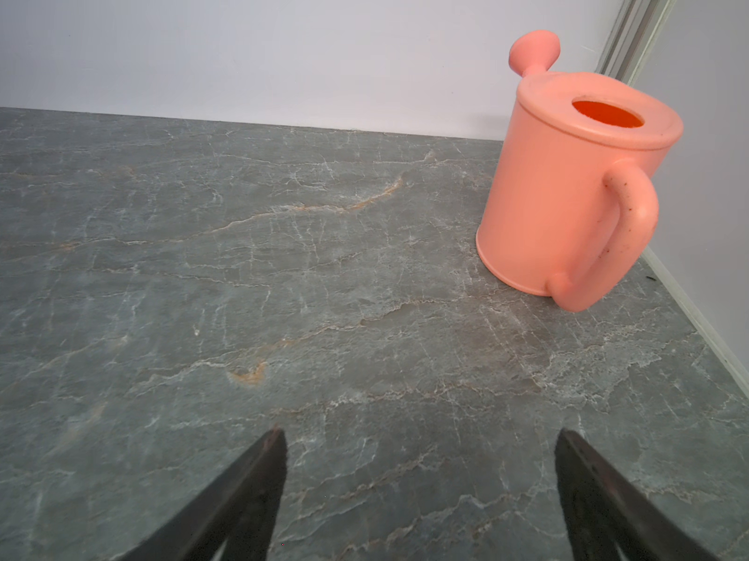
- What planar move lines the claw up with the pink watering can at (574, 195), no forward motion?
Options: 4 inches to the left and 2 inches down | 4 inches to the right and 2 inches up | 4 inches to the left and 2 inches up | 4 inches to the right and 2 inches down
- 4 inches to the right and 2 inches up
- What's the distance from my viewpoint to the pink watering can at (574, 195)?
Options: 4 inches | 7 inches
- 7 inches
